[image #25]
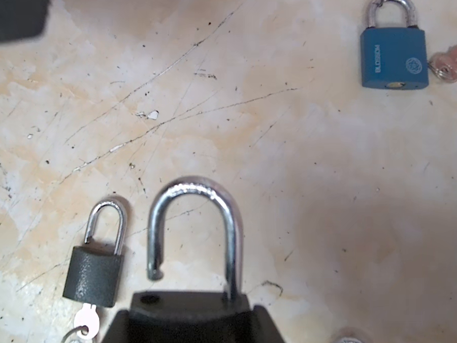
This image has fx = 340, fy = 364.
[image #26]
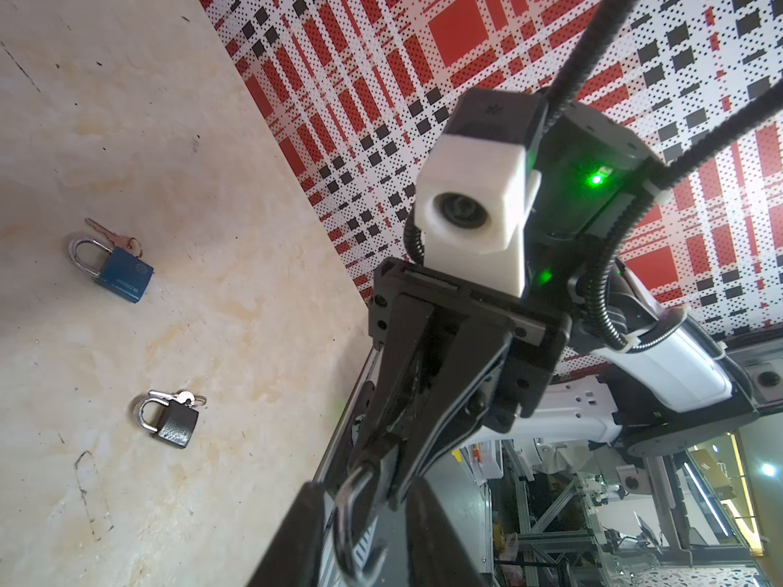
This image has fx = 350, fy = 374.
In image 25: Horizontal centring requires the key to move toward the left.
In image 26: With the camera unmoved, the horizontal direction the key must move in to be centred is right.
